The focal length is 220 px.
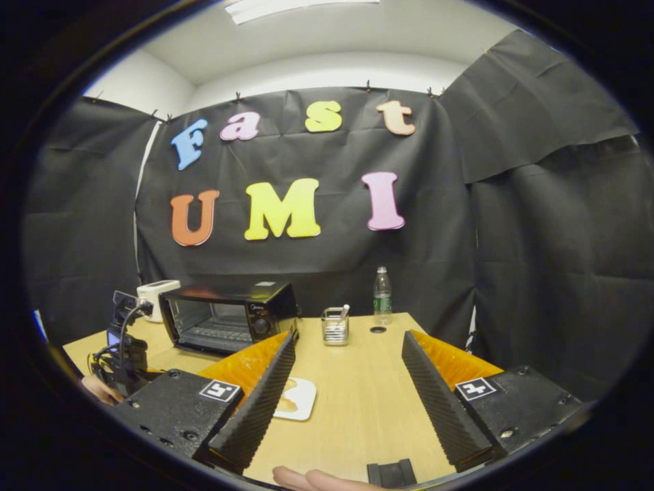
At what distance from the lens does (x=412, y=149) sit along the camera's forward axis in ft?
3.125

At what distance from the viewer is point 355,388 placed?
361mm

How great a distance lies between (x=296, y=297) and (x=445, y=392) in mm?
938

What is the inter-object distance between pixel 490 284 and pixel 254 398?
1.012 m

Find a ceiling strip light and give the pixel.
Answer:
(263, 7)

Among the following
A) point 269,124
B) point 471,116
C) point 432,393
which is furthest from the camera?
point 269,124

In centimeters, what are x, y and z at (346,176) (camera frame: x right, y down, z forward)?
(8.8, -37.0, 99.3)

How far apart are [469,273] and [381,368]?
0.738 m

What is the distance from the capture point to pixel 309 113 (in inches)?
40.68

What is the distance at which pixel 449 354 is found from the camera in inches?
3.79

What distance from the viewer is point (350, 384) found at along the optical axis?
1.230 feet

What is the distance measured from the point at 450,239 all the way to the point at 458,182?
0.340 m

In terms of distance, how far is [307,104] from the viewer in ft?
3.406

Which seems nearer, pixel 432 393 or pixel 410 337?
pixel 432 393

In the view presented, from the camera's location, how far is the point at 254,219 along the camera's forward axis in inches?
38.78

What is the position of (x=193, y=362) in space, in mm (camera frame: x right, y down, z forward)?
(-355, 335, 411)

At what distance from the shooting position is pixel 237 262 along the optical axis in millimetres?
969
